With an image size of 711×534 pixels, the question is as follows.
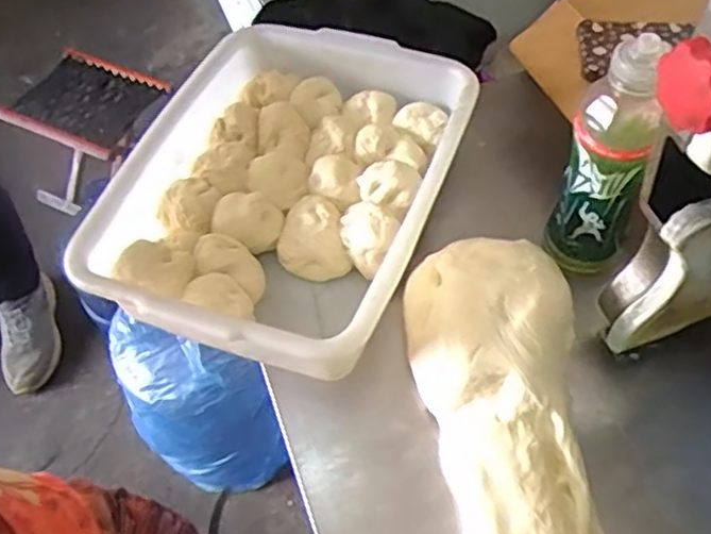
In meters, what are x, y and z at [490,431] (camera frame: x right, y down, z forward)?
(0.100, 0.122, 0.544)

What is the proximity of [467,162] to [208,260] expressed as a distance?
287 millimetres

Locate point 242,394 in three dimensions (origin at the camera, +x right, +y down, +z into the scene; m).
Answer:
(-0.171, 0.193, 1.105)

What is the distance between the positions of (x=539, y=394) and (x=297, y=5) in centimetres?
89.6

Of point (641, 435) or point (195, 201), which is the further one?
point (195, 201)

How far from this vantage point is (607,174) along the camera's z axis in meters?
0.571

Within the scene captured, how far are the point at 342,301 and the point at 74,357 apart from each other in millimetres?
1054

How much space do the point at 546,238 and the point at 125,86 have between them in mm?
1183

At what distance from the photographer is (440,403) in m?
0.564

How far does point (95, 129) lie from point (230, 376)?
76.5cm

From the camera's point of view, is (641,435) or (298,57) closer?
(641,435)

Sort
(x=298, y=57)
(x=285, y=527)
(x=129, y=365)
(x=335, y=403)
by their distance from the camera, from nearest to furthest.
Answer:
1. (x=335, y=403)
2. (x=298, y=57)
3. (x=129, y=365)
4. (x=285, y=527)

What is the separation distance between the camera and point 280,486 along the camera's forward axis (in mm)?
1374

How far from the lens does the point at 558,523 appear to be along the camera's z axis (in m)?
0.503

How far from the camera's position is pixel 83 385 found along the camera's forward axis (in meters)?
1.480

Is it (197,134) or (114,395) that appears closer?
(197,134)

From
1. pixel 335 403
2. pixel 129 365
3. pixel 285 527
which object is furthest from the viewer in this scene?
pixel 285 527

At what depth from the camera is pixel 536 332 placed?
0.554 meters

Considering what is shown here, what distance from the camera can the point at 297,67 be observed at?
0.768 meters

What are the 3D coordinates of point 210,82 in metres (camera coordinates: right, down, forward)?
(-0.143, -0.183, 0.720)

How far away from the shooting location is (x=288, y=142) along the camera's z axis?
73.1 centimetres

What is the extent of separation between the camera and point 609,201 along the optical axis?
0.599 m

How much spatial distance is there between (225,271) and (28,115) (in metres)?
1.180
